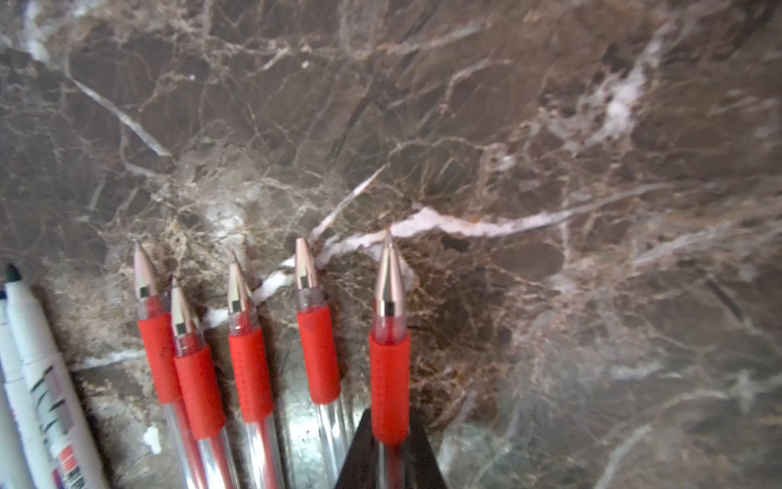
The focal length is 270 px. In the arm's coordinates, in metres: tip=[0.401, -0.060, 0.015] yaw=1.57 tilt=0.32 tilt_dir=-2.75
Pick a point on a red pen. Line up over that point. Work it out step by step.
Red pen: pixel (392, 393)
Where the gripper would land: (385, 401)
Error right in the image ≈ 0.004 m
Error up in the image ≈ 0.018 m
Image right, in the arm's axes = (cos(yaw), sin(yaw)) = (cos(1.57), sin(1.57)) = (0.001, 1.000)
Image up, in the arm's axes = (-sin(yaw), cos(yaw)) = (-1.000, 0.001)
Move = error right × image right + error up × image up = 0.004 × (0.001, 1.000) + 0.018 × (-1.000, 0.001) = (-0.018, 0.004) m
Target = tip + move = (0.401, -0.060) + (-0.018, 0.004) = (0.383, -0.056) m
Distance to move = √((-0.018)² + 0.004²) = 0.018 m
Already lined up (within 0.02 m)? 0.018 < 0.02, so yes
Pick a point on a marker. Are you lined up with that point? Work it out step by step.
Marker: pixel (69, 442)
Where the gripper would land: (385, 401)
Error right in the image ≈ -0.122 m
Error up in the image ≈ -0.023 m
Image right, in the arm's axes = (cos(yaw), sin(yaw)) = (cos(1.57), sin(1.57)) = (0.001, 1.000)
Image up, in the arm's axes = (-sin(yaw), cos(yaw)) = (-1.000, 0.001)
Move = error right × image right + error up × image up = -0.122 × (0.001, 1.000) + (-0.023) × (-1.000, 0.001) = (0.023, -0.122) m
Target = tip + move = (0.401, -0.060) + (0.023, -0.122) = (0.424, -0.182) m
Distance to move = √(0.023² + (-0.122)²) = 0.124 m
Lined up (within 0.02 m)? 0.124 ≥ 0.02, so no
